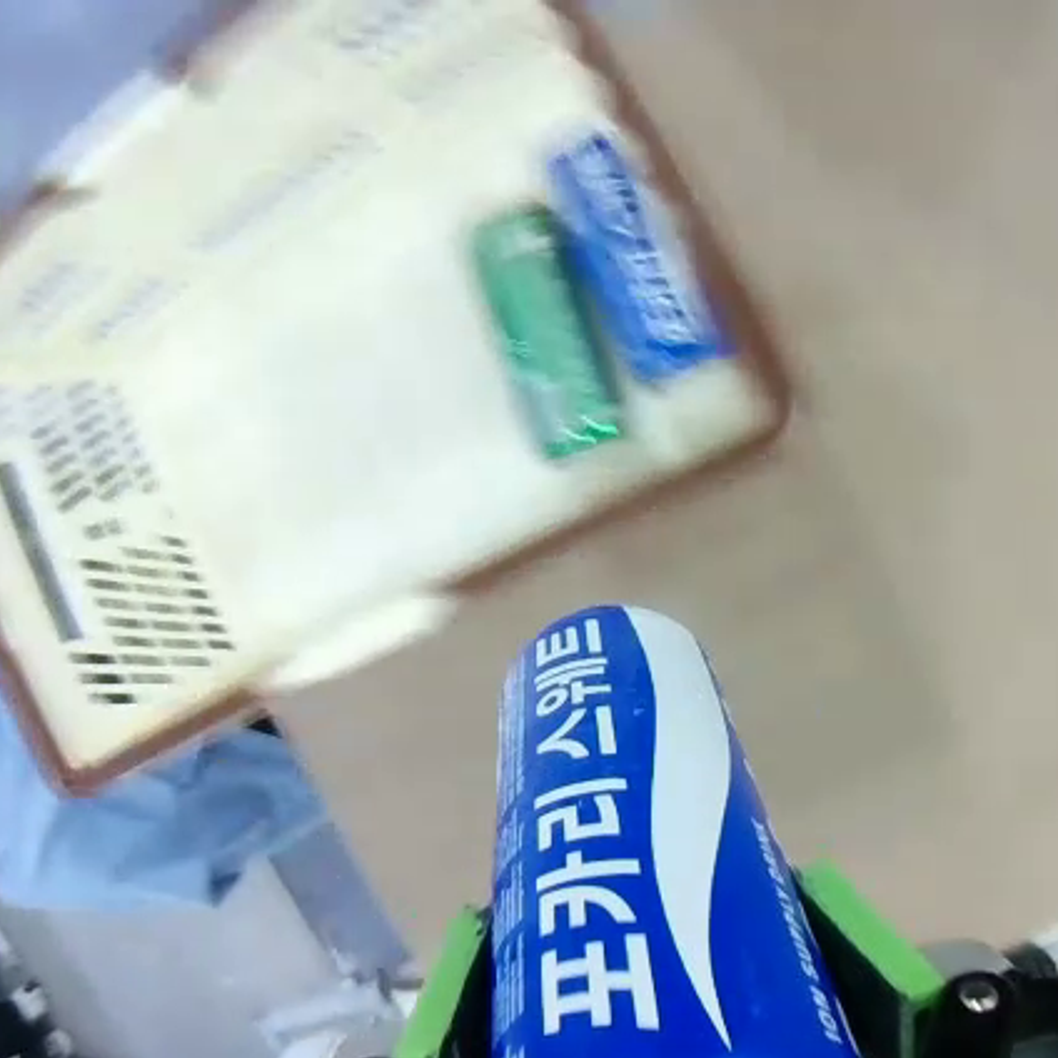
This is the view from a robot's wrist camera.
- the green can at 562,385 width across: 45 mm
